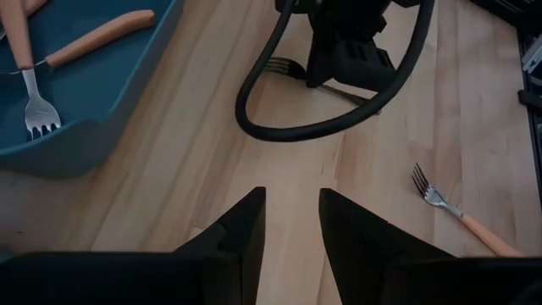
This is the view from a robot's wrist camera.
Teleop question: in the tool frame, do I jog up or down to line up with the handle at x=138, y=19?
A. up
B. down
A

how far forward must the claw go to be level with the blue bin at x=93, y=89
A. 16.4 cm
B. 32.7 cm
A

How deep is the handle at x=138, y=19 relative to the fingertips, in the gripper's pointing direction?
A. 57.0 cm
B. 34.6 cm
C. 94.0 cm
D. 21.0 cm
D

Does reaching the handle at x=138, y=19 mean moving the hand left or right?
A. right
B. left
B

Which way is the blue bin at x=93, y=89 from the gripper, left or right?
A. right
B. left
B

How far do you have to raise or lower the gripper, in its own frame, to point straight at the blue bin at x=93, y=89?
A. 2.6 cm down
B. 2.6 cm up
B

